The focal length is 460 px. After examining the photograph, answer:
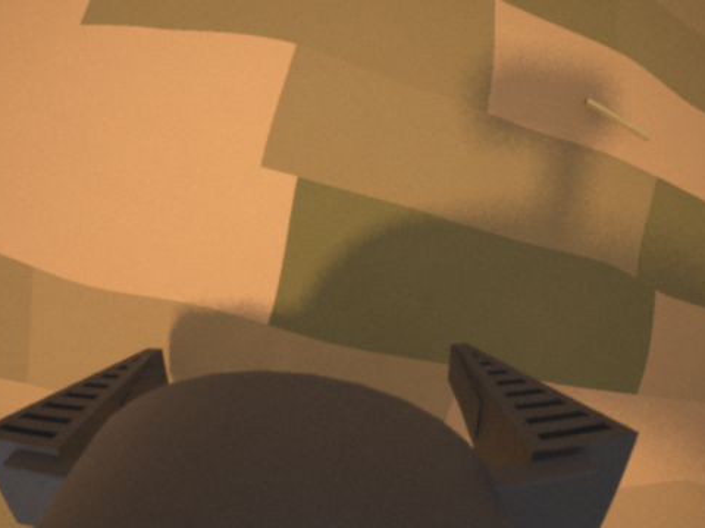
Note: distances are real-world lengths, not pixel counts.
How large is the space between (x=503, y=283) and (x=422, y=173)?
4.7cm

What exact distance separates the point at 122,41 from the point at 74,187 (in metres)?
0.054

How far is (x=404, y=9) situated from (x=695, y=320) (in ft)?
0.595

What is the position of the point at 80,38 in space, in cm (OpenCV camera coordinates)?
(-9.7, -8.1, 13.1)

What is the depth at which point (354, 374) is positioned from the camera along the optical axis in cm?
14.8

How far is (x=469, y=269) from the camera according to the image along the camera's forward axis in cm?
15.2

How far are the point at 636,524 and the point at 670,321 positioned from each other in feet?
0.333

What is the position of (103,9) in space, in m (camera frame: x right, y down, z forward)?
(-0.089, -0.093, 0.132)

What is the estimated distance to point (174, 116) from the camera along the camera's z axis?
137 millimetres

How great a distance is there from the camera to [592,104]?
0.154m

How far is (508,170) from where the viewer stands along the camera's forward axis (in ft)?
0.501

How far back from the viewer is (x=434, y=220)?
0.150 metres

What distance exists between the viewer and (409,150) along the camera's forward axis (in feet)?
0.485

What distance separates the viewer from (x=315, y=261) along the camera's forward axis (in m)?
0.145

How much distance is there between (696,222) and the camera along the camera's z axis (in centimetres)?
16.7

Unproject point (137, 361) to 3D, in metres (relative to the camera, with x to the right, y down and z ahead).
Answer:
(-0.060, 0.028, 0.117)

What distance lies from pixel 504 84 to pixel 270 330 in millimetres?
119
